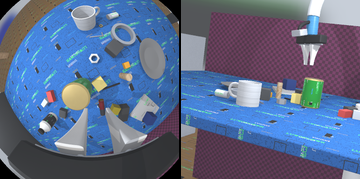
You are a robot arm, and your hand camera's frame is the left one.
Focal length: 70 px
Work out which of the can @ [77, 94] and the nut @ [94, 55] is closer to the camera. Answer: The can.
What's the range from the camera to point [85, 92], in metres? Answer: 0.158 m.
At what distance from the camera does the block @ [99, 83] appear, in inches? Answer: 8.8 in.
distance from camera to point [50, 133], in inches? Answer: 15.1 in.
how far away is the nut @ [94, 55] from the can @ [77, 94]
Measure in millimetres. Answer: 146 mm.
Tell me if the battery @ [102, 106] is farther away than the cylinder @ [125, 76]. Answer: Yes.
